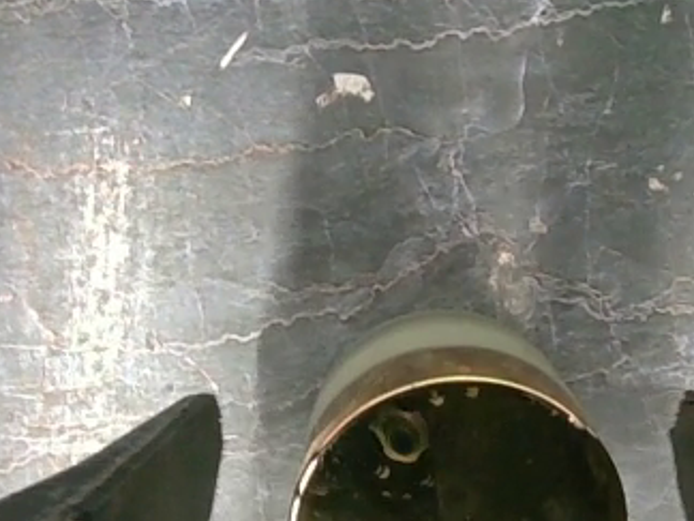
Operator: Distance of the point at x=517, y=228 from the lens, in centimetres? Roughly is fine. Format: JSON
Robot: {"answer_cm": 17}
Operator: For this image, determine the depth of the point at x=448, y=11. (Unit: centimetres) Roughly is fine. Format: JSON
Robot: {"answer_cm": 16}
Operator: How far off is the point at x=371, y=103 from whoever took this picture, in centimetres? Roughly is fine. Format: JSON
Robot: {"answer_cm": 17}
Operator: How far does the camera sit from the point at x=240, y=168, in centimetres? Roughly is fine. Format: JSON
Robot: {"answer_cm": 17}
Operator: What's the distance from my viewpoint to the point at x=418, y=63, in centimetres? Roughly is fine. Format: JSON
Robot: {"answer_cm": 16}
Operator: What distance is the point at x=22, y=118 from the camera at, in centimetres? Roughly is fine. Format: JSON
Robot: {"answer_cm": 17}
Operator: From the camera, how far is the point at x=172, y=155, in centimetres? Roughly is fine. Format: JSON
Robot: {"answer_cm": 17}
